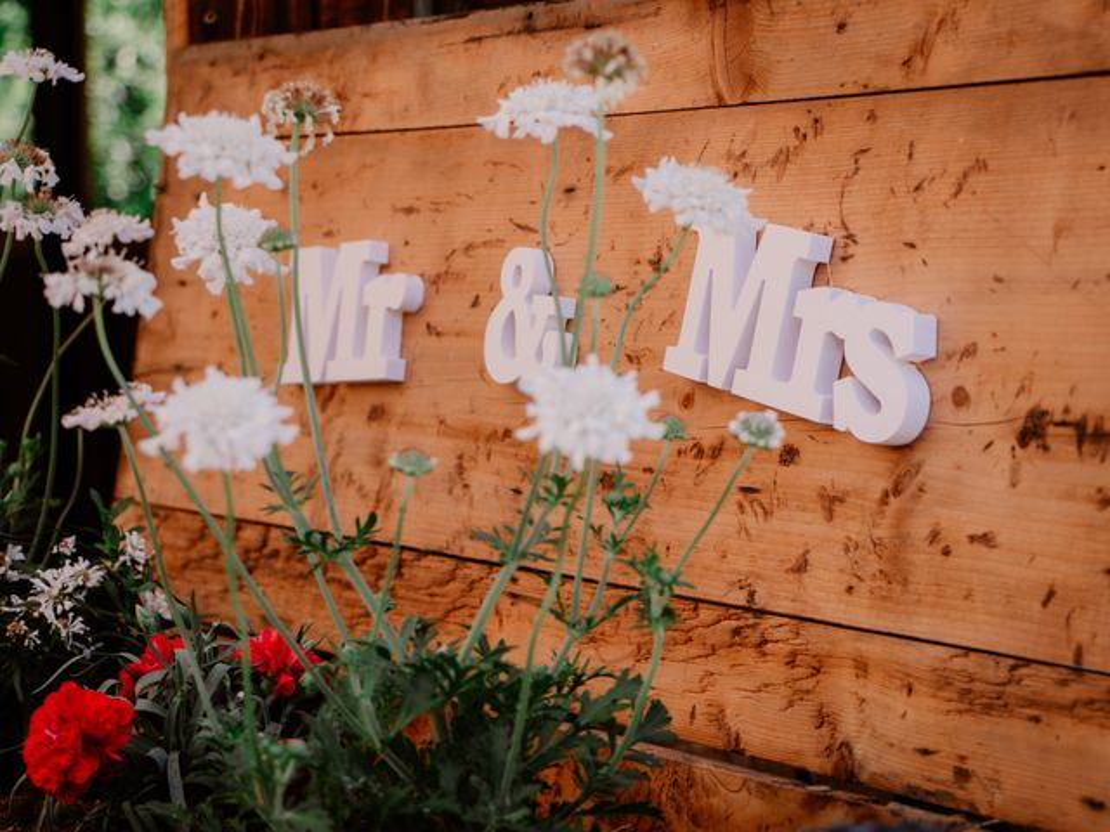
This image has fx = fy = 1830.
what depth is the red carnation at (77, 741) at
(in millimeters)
about 902 millimeters

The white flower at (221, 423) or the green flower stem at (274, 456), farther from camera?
the green flower stem

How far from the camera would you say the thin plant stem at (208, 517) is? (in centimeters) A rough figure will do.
about 76 centimeters

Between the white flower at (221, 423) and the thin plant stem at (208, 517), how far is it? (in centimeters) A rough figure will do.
about 9 centimeters

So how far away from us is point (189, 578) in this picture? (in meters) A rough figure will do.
about 1.22 meters

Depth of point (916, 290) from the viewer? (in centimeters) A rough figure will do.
about 90 centimeters

